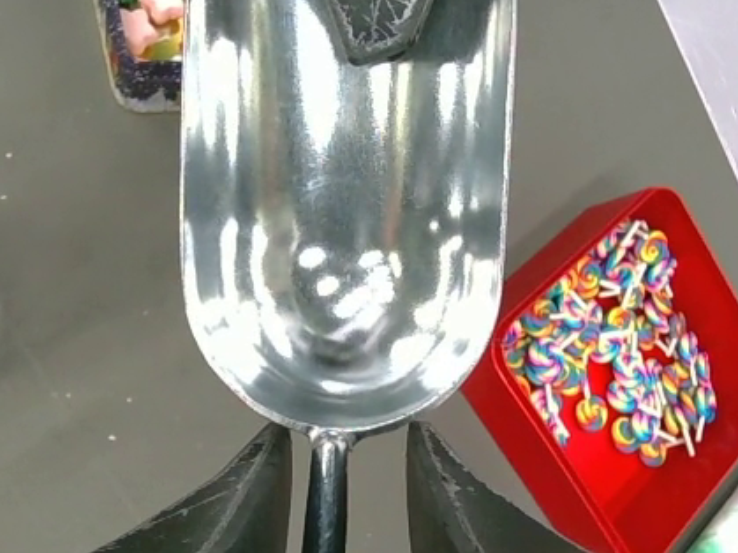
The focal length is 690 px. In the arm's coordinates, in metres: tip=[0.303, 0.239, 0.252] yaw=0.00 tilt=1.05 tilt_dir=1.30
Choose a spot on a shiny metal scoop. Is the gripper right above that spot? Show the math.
Shiny metal scoop: pixel (344, 187)
Spot straight below the gripper: (348, 437)
Error right in the image: about -0.010 m
Error up in the image: about 0.049 m
Image right, in the arm's axes = (cos(yaw), sin(yaw)) = (cos(0.00), sin(0.00)) = (1.000, 0.000)
Image up, in the arm's axes = (-sin(yaw), cos(yaw)) = (0.000, 1.000)
Move = error right * image right + error up * image up = -0.010 * (1.000, 0.000) + 0.049 * (0.000, 1.000) = (-0.010, 0.049) m
Target = tip + move = (0.303, 0.239) + (-0.010, 0.049) = (0.293, 0.288) m
Distance to move = sqrt((-0.010)^2 + 0.049^2) = 0.050 m
Lined up (within 0.02 m)? 0.050 >= 0.02, so no
